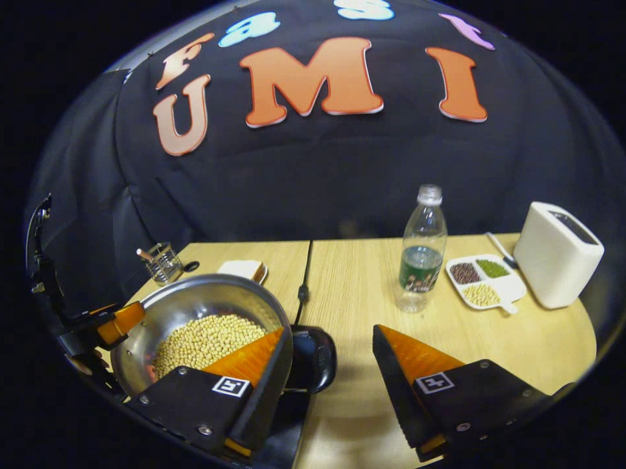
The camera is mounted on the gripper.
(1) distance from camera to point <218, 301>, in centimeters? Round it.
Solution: Close to 27 cm.
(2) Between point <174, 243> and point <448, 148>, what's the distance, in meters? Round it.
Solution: Looks like 0.96 m.
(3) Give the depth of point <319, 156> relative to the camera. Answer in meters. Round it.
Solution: Maybe 0.51 m.
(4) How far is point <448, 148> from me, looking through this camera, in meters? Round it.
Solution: I'd say 0.43 m.
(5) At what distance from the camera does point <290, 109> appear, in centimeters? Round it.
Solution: Roughly 44 cm from the viewpoint.
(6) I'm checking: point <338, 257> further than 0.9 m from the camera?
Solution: No.
